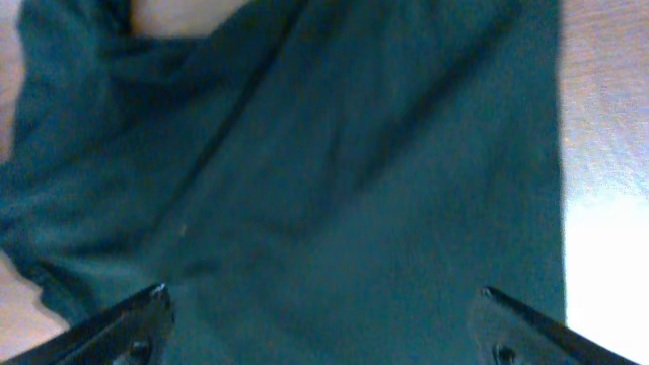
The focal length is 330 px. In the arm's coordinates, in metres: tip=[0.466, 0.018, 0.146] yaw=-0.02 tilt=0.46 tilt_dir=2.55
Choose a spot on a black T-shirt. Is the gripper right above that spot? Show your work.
Black T-shirt: at (296, 165)
Spot straight below the gripper: (404, 195)
Offset right in the picture ≈ -0.084 m
Offset up in the picture ≈ 0.015 m
Picture right, in the arm's axes = (cos(yaw), sin(yaw)) = (cos(-0.02), sin(-0.02)) = (1.000, -0.020)
Picture up, in the arm's axes = (-sin(yaw), cos(yaw)) = (0.020, 1.000)
Move = offset right × picture right + offset up × picture up = -0.084 × (1.000, -0.020) + 0.015 × (0.020, 1.000) = (-0.084, 0.017) m
New position = tip + move = (0.466, 0.018) + (-0.084, 0.017) = (0.382, 0.035) m
Length of the move = √((-0.084)² + 0.017²) = 0.086 m
Lined up (within 0.02 m)? 0.086 ≥ 0.02, so no
